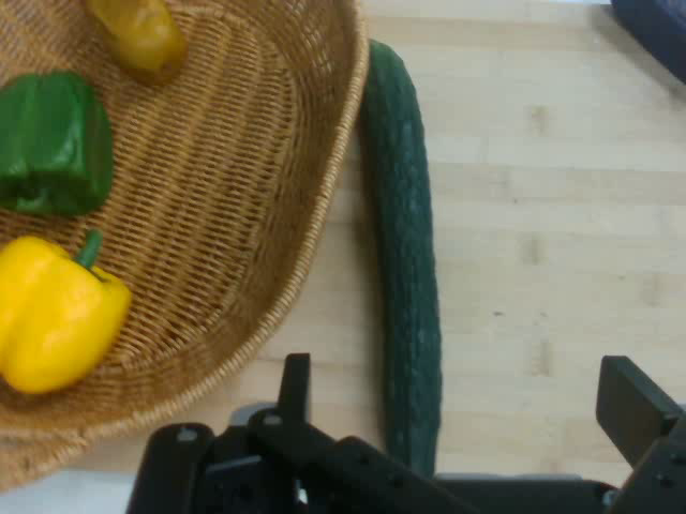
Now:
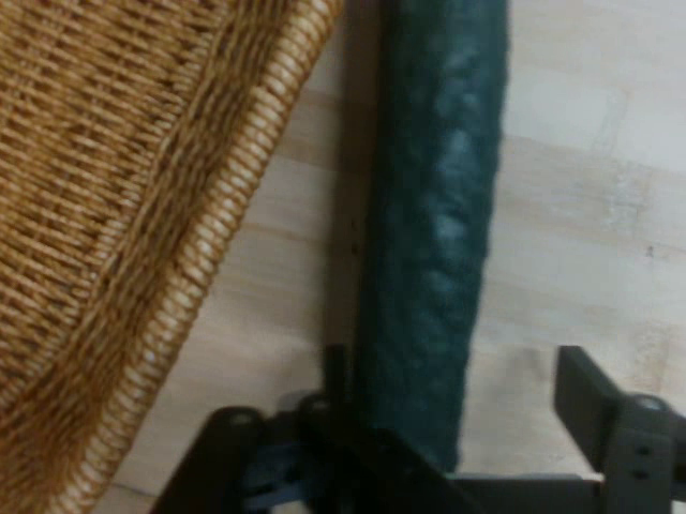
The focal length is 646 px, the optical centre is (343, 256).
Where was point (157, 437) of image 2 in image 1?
[292, 330]
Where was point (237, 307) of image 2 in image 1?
[321, 260]
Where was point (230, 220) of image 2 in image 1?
[334, 175]
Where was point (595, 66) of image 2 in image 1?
[468, 127]
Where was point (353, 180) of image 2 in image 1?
[367, 193]
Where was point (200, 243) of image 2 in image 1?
[325, 183]
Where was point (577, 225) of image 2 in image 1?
[477, 195]
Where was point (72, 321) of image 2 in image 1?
[241, 276]
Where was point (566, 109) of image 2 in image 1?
[459, 147]
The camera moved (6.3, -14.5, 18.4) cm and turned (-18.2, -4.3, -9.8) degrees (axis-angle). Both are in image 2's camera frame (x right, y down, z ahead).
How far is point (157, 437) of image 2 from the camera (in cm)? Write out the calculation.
In image 1: (292, 330)
Lens distortion: small
Without the rotation = (292, 330) rotated by (18.2, 4.3, 9.8) degrees = (346, 118)
Disparity in y = 118 - 437 = -319 px
Pixels from centre = 118 - 256 = -138 px
Depth = (focal length * move down - pixels from centre * move ahead) / disparity = (646 * (-14.5) - (-138) * 18.4) / (-319) = (-9367 - (-2539.2)) / (-319) = -6827.8 / (-319) = 21.4 cm
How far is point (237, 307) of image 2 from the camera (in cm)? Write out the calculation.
In image 1: (321, 260)
Lens distortion: small
Without the rotation = (321, 260) rotated by (18.2, 4.3, 9.8) degrees = (388, 49)
Disparity in y = 49 - 307 = -258 px
Pixels from centre = 49 - 256 = -207 px
Depth = (focal length * move down - pixels from centre * move ahead) / disparity = (646 * (-14.5) - (-207) * 18.4) / (-258) = (-9367 - (-3808.8)) / (-258) = -5558.2 / (-258) = 21.5 cm
